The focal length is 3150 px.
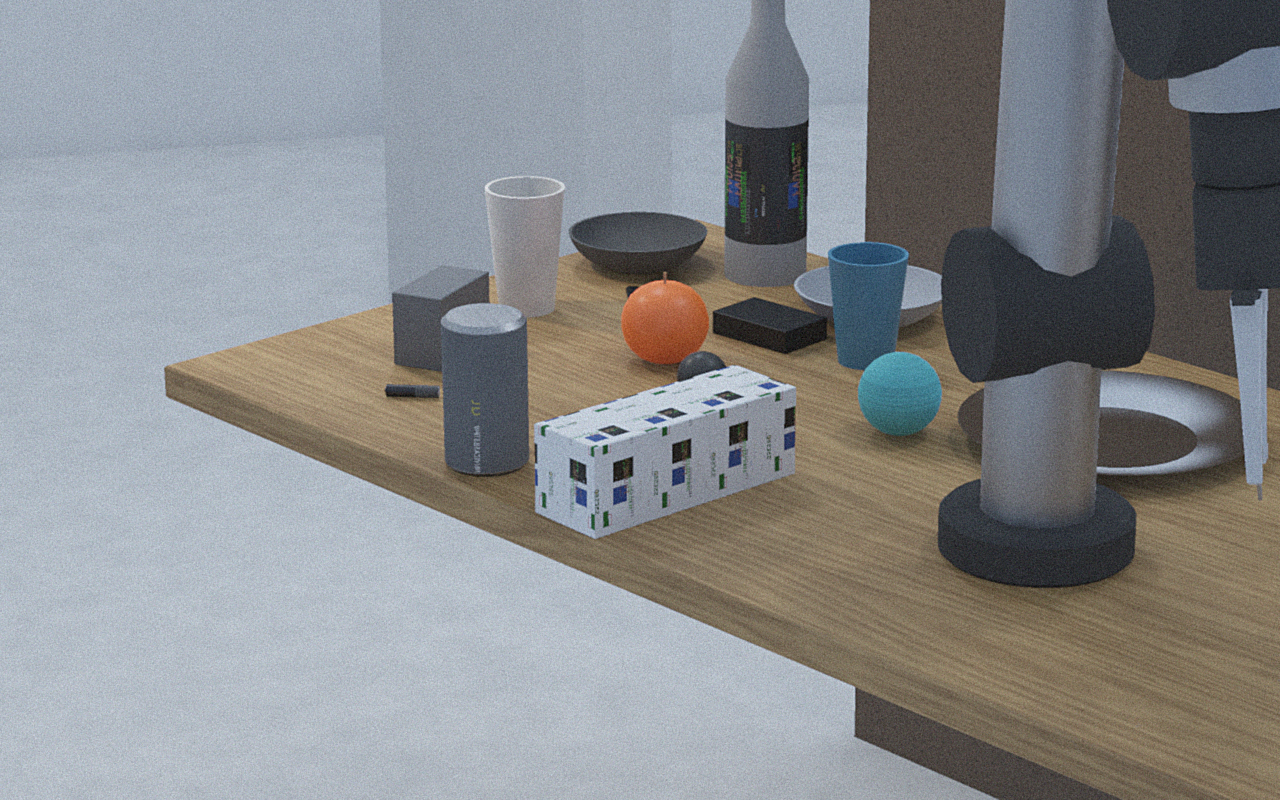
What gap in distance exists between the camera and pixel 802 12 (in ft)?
19.714

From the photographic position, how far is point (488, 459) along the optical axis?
2418mm

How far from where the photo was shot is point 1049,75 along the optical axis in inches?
83.12

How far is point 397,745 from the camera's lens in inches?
136.18

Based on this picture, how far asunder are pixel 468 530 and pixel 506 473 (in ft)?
5.329

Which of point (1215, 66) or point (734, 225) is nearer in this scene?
point (1215, 66)

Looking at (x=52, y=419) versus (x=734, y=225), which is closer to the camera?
(x=734, y=225)

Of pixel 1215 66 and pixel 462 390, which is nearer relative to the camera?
pixel 1215 66

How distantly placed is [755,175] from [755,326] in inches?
7.47

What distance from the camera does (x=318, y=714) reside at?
11.594 ft

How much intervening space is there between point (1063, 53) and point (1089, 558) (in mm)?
362

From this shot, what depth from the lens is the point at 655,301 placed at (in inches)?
103.97

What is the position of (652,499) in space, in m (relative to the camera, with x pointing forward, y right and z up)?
(2.336, 0.009, -0.074)

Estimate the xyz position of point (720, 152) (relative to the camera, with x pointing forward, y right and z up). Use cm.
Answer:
(576.1, 14.7, 45.3)

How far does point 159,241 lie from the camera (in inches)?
206.70

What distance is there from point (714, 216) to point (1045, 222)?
323.2 cm

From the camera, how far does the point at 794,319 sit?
8.924 feet
